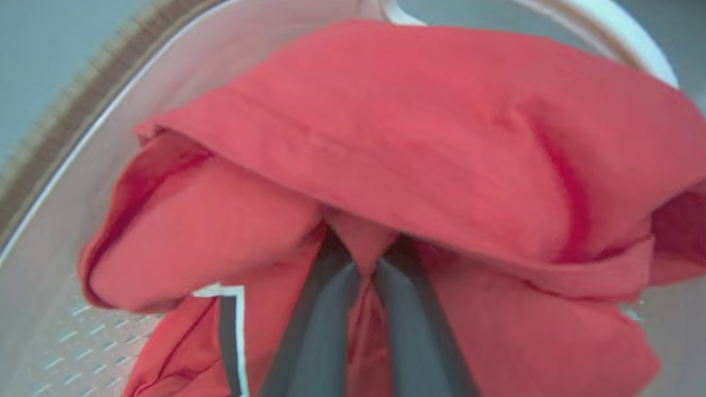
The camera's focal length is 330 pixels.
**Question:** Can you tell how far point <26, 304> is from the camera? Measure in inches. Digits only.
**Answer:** 5.4

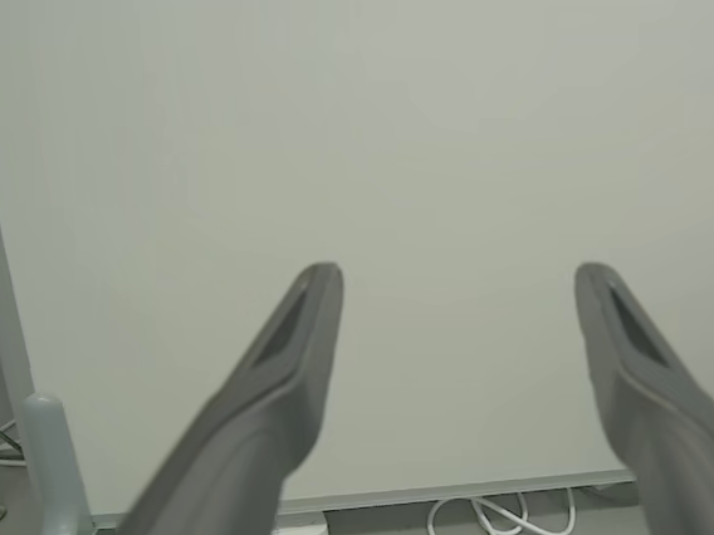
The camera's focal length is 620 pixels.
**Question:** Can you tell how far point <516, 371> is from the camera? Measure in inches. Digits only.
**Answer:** 27.8

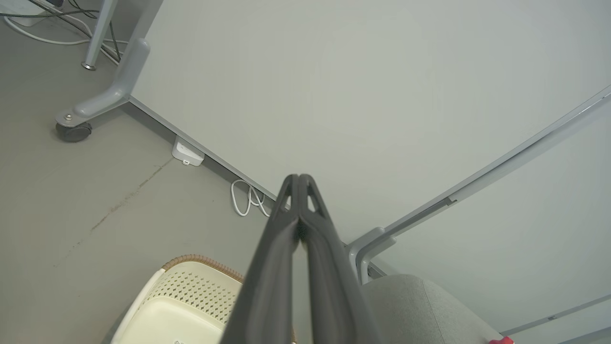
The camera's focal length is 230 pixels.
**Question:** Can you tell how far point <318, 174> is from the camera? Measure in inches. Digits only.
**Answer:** 30.1

